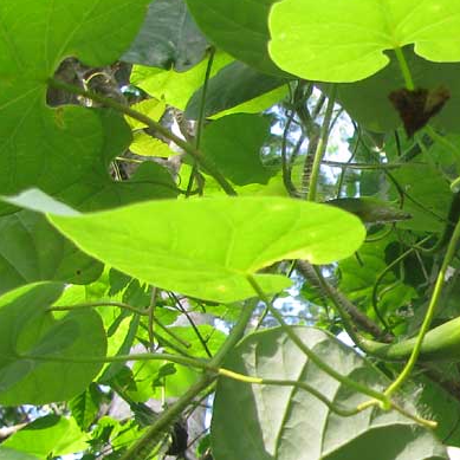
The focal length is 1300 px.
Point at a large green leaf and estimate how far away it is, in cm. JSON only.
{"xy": [207, 239], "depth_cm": 28.6}
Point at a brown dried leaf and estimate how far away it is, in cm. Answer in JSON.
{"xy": [418, 105], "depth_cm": 33.5}
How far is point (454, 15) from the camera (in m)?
0.33
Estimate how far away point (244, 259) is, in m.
0.30
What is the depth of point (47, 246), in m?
0.43
